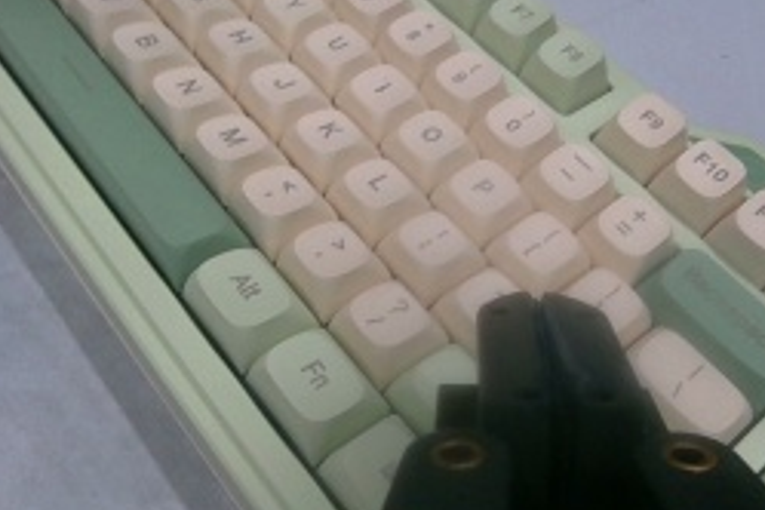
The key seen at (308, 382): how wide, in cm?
Approximately 2cm.
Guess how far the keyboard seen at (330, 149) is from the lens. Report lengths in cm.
It's about 15cm away.
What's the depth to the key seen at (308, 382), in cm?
The camera is 12cm from the key seen at (308, 382).
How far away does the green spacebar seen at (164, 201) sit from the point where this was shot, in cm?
Depth: 14cm.
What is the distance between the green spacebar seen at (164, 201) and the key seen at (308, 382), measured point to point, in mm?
Best guess: 52mm.
